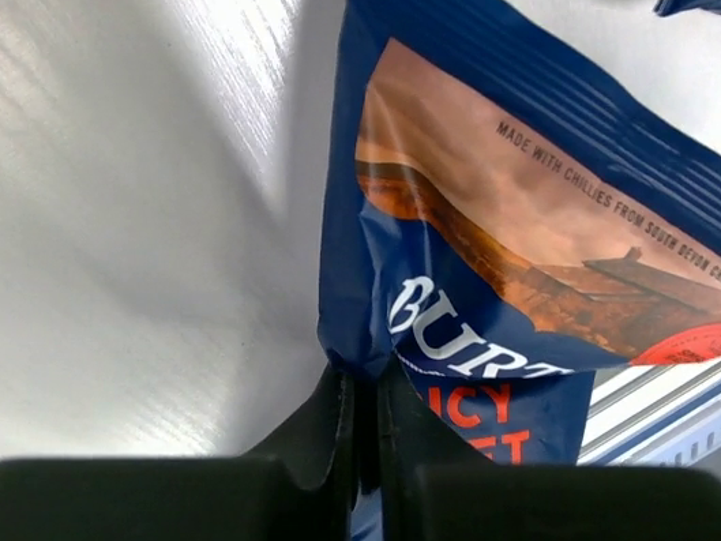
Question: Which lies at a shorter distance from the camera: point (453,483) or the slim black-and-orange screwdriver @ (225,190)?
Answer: This photo doesn't show any slim black-and-orange screwdriver.

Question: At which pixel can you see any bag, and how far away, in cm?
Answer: (540,278), 10.6 centimeters

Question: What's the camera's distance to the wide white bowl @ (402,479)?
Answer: I don't see a wide white bowl.

